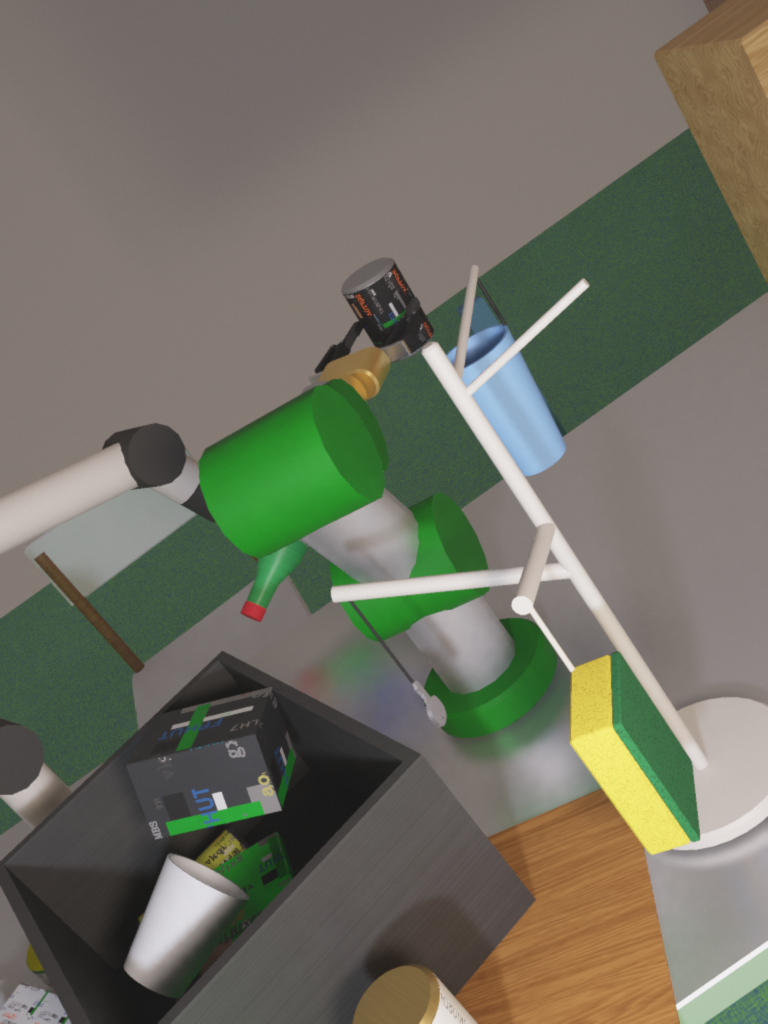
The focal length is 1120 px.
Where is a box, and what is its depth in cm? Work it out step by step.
Location: (213, 764)
Endpoints: (133, 783), (291, 745)
Apparent size = √((291 - 133)² + (783 - 745)²) = 163 px
Actual size ≈ 14.7 cm
Distance from the camera = focal length · actual size / apparent size = 1120 · 14.7 / 163 = 101.0 cm
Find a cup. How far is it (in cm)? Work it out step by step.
Location: (182, 925)
Endpoints: (151, 989), (211, 869)
Apparent size = √((211 - 151)² + (989 - 869)²) = 134 px
Actual size ≈ 11.1 cm
Distance from the camera = focal length · actual size / apparent size = 1120 · 11.1 / 134 = 92.8 cm
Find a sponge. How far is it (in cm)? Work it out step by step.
Location: (633, 753)
Endpoints: (574, 667), (689, 840)
Apparent size = √((689 - 574)² + (840 - 667)²) = 208 px
Actual size ≈ 12.5 cm
Distance from the camera = focal length · actual size / apparent size = 1120 · 12.5 / 208 = 67.3 cm
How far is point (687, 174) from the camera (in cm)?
478.3
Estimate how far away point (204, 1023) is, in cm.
75.2
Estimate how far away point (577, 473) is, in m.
1.42
